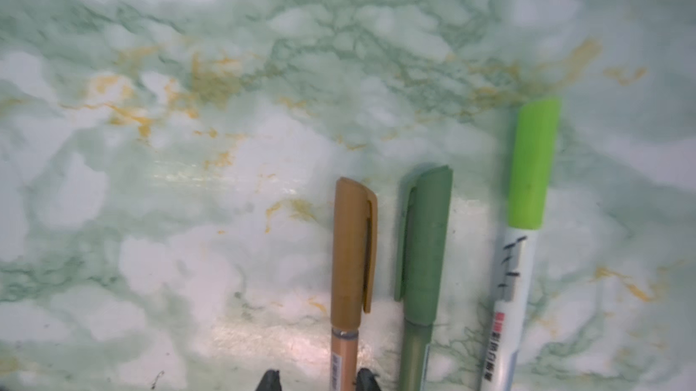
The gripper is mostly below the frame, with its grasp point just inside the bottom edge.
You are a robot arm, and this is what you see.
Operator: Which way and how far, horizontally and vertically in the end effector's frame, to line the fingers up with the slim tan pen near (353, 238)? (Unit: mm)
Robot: right: 16 mm; up: 35 mm
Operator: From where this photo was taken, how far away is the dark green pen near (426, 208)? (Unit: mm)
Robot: 105 mm
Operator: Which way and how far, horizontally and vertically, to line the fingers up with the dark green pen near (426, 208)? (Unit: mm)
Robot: right: 42 mm; up: 45 mm
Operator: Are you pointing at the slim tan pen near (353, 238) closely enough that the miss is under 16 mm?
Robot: no
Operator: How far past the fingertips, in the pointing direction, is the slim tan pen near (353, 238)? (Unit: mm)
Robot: 32 mm
